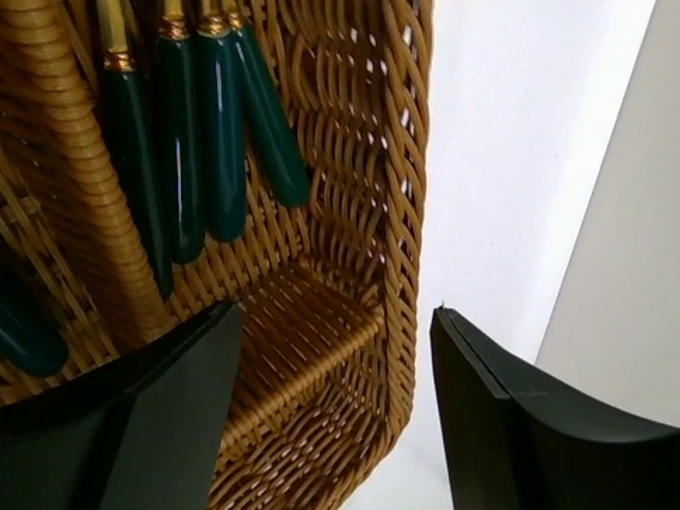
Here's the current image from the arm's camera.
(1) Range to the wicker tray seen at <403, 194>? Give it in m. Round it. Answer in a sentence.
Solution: That's 0.20 m.
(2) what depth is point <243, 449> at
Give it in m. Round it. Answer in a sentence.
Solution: Its depth is about 0.30 m.
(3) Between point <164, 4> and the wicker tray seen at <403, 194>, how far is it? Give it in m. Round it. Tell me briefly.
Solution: Estimated: 0.10 m.
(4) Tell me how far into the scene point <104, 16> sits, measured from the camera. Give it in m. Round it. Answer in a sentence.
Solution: The camera is 0.14 m from point <104, 16>.
